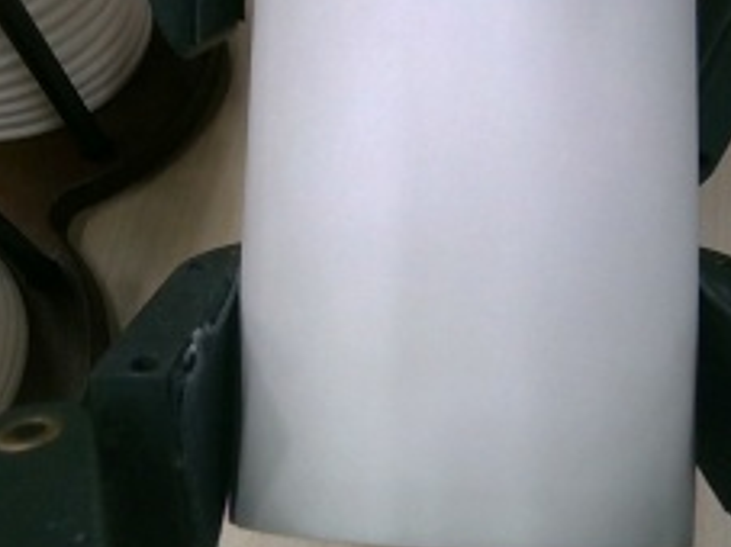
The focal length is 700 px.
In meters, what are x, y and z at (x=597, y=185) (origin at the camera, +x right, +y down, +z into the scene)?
(0.024, -0.009, 0.070)

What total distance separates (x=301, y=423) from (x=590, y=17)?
0.051m

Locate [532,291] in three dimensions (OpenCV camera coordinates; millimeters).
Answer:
(16, 2, 67)

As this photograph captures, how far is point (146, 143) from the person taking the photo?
0.192m

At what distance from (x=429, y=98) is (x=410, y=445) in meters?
0.034

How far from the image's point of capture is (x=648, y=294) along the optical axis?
7.1 centimetres

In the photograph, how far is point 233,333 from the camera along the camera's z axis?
8.2cm

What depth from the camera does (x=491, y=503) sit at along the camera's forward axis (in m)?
0.066

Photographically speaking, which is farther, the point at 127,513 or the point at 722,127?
the point at 722,127

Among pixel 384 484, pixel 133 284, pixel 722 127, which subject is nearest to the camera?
pixel 384 484

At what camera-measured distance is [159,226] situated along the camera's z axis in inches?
7.61

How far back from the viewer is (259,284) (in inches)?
3.07

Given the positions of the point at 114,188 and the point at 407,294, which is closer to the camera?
the point at 407,294

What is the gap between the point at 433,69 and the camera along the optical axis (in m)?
0.070

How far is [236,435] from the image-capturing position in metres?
0.082

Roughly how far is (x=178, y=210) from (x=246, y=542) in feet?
0.292

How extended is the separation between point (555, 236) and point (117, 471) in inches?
1.90

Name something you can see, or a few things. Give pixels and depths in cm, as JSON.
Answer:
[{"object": "cup", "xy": [465, 201], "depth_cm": 6.9}]
